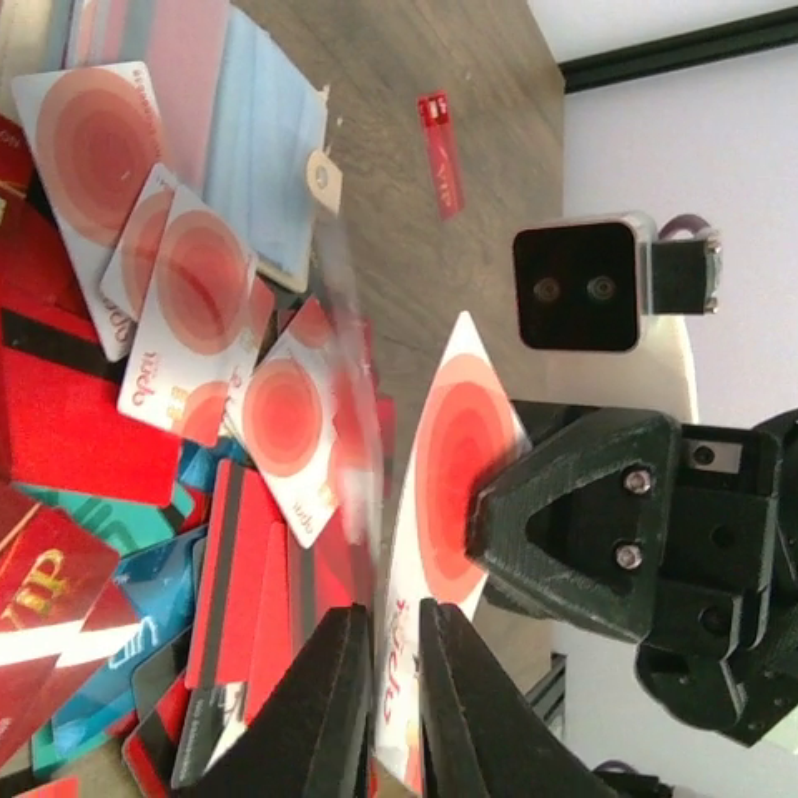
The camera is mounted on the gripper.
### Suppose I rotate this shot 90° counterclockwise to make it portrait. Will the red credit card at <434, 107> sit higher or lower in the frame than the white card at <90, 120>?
higher

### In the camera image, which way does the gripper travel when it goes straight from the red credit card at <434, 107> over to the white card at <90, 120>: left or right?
left

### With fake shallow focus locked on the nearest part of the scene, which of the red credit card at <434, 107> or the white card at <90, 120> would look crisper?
the white card

